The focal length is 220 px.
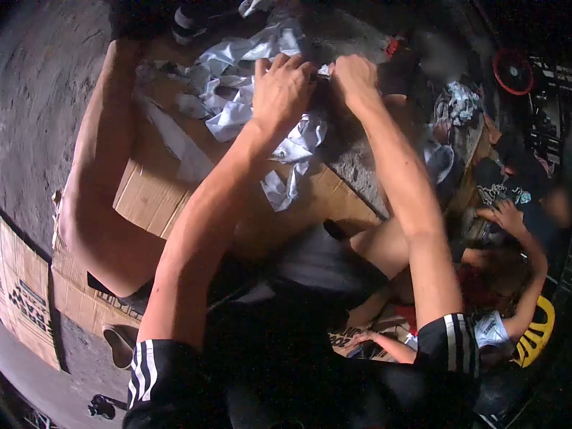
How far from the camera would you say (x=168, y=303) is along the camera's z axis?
0.646 feet

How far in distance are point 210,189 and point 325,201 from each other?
0.369 m

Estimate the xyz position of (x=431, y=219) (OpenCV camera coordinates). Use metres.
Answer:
(0.204, 0.007, 0.259)

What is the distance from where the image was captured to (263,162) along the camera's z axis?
1.623 ft

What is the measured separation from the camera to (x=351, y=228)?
1.985 ft

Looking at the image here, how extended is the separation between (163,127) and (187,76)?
0.121m

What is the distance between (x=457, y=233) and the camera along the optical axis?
0.794 meters

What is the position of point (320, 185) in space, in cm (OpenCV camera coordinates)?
(8.9, -7.6, 56.5)

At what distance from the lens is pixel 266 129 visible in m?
0.279

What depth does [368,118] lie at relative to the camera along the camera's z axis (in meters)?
0.304

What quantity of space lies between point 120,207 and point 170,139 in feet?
0.642

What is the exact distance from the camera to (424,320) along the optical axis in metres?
0.212

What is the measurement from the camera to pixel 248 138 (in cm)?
27.7

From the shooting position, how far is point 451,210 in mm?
808

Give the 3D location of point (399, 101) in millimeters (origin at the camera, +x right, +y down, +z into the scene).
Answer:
(302, -299, 469)
